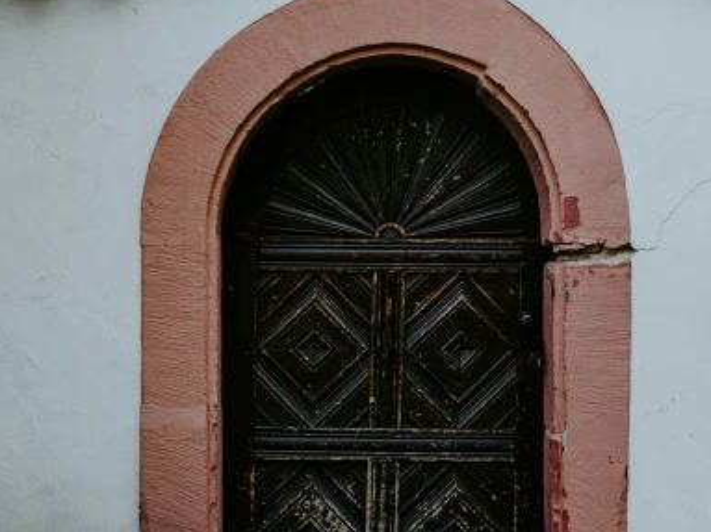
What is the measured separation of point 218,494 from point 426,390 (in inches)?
36.4

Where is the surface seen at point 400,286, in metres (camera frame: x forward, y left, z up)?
(4.69, -0.18, -0.08)

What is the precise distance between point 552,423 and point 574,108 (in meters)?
1.21

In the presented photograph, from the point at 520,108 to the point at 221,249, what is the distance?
1297 mm

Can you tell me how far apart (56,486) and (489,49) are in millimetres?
2354

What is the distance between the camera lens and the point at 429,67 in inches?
180

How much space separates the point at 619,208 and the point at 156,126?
70.2 inches

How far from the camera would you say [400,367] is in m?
4.68

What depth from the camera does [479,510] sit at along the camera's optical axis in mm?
4659

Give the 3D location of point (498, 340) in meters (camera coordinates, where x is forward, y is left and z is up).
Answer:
(4.67, -0.58, -0.30)

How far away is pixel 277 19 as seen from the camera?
177 inches

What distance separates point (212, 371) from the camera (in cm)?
446

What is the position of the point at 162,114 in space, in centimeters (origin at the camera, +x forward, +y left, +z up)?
(450, 73, 57)

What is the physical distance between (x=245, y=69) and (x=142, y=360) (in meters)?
1.18

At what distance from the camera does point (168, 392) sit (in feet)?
14.6

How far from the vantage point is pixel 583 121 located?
14.5 ft

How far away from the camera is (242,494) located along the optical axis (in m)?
4.68

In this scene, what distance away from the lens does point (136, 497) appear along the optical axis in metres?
4.44
